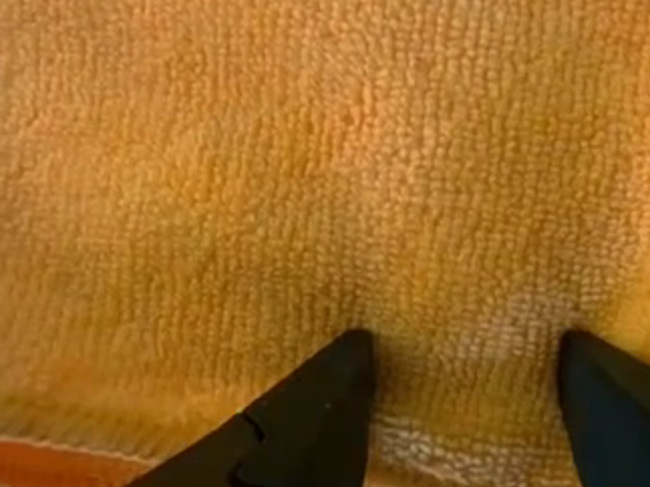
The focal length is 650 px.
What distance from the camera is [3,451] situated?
0.379 feet

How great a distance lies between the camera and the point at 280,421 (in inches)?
2.89

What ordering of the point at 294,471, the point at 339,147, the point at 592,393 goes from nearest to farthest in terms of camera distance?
the point at 294,471
the point at 592,393
the point at 339,147

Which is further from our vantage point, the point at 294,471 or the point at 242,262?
the point at 242,262

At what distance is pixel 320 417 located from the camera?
7.4 centimetres

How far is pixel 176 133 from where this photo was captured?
11.3 centimetres

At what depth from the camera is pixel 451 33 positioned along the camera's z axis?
10.2 cm

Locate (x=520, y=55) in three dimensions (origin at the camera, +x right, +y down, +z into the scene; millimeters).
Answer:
(31, -30, 100)

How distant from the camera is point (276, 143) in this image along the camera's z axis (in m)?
0.108

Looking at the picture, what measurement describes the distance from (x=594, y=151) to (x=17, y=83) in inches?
3.84

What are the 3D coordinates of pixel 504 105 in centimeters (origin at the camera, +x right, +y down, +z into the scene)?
(2.8, -2.2, 10.0)

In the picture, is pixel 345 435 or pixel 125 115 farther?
pixel 125 115

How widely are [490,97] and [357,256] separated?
0.033m

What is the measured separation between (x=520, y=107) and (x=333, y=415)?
0.056m

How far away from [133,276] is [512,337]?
62mm

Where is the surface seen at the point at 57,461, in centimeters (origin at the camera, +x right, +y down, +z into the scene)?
(-4.4, 3.6, 11.4)

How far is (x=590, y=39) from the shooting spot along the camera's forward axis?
99mm

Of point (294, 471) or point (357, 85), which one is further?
point (357, 85)

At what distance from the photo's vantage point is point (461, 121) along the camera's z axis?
101 millimetres

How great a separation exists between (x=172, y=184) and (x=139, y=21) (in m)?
0.029

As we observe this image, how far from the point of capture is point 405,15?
0.342 feet

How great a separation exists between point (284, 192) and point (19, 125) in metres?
0.048

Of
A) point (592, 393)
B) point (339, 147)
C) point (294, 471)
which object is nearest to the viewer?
point (294, 471)
